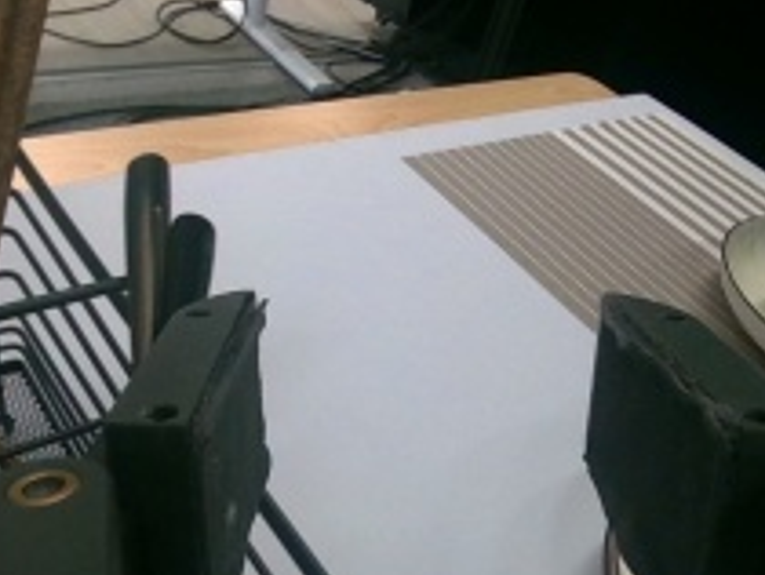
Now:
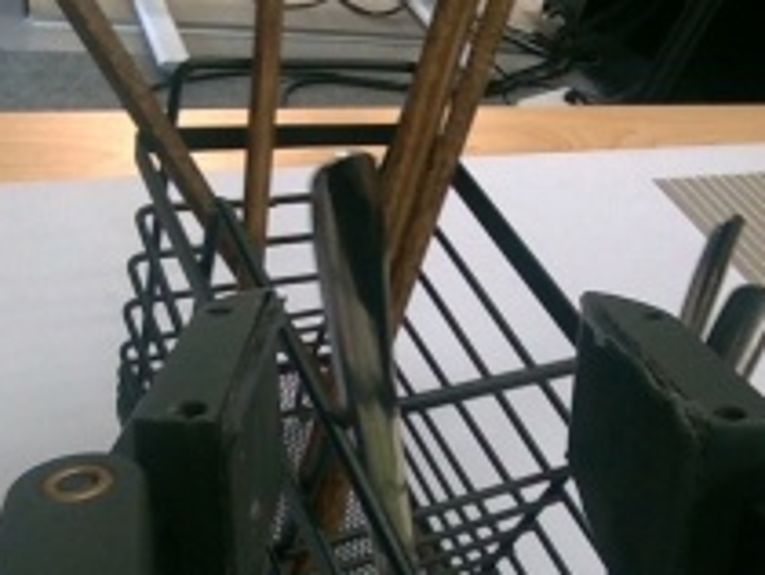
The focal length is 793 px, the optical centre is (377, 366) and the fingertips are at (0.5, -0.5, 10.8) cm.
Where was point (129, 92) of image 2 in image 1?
out of view
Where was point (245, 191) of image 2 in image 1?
out of view
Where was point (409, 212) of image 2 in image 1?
out of view
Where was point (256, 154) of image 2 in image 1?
out of view
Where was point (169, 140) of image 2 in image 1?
out of view
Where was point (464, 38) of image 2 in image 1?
[7, 35]
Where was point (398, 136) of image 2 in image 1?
out of view
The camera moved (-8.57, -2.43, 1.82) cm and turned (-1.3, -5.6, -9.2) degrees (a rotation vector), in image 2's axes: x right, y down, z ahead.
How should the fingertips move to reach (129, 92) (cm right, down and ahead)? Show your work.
Match in image 1: out of view, so can't triangulate
Depth by eye ≈ 16.9 cm
Right of the camera = (x - centre x) × depth / focal length = (129 - 377) × 16.9 / 793 = -5.3 cm
Down from the camera = (y - centre y) × depth / focal length = (92 - 366) × 16.9 / 793 = -5.8 cm
Offset = (right, down, depth) - fingertips = (-5.3, -5.8, 16.9) - (0.5, -0.5, 10.8) = (-5.8, -5.3, 6.1) cm
Between the fingers? no
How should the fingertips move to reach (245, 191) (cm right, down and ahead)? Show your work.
Match in image 1: out of view, so can't triangulate
Depth by eye ≈ 18.0 cm
Right of the camera = (x - centre x) × depth / focal length = (245 - 377) × 18.0 / 793 = -3.0 cm
Down from the camera = (y - centre y) × depth / focal length = (191 - 366) × 18.0 / 793 = -4.0 cm
Offset = (right, down, depth) - fingertips = (-3.0, -4.0, 18.0) - (0.5, -0.5, 10.8) = (-3.5, -3.5, 7.2) cm
Between the fingers? no
